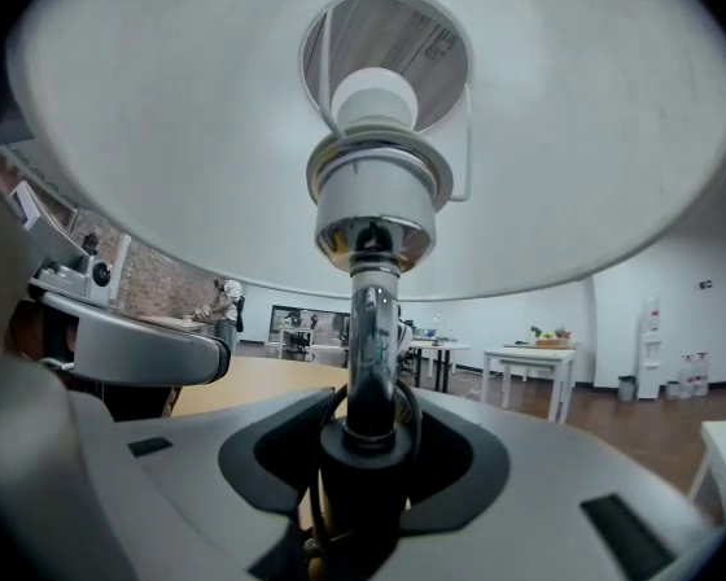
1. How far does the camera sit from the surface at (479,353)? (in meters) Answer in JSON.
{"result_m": 3.41}
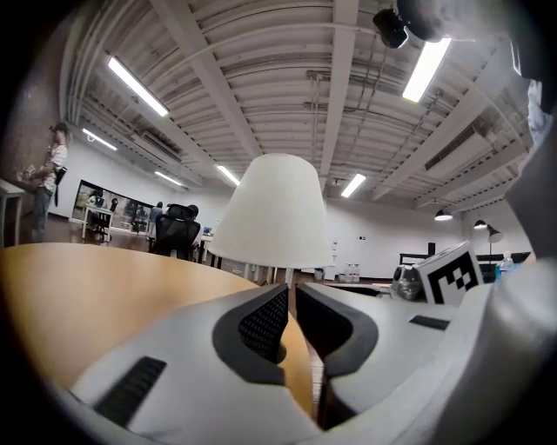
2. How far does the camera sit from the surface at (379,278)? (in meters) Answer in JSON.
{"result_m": 3.18}
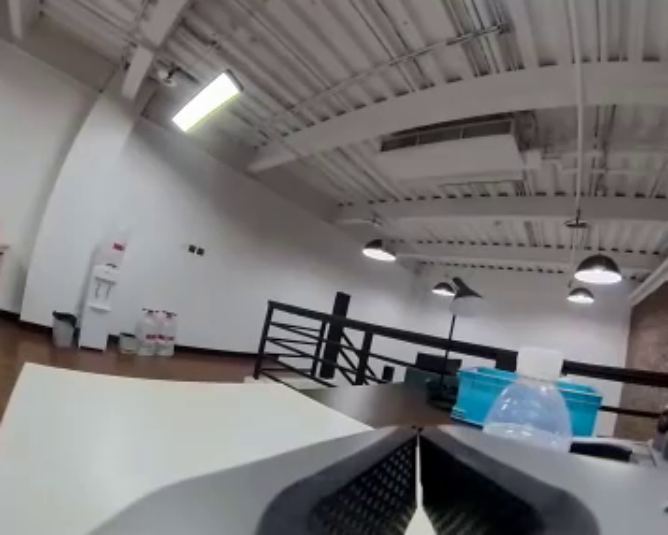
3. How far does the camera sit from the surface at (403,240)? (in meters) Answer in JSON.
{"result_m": 5.25}
